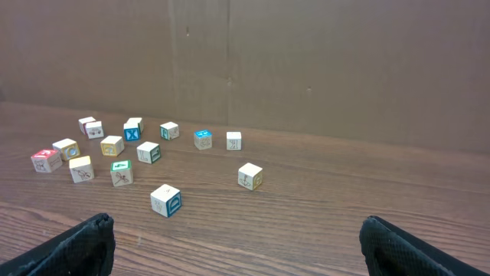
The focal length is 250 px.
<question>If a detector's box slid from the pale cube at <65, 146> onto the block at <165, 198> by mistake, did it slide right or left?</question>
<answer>right</answer>
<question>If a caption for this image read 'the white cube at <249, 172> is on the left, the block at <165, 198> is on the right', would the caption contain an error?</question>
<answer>yes</answer>
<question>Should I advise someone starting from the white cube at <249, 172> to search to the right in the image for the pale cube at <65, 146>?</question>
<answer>no</answer>
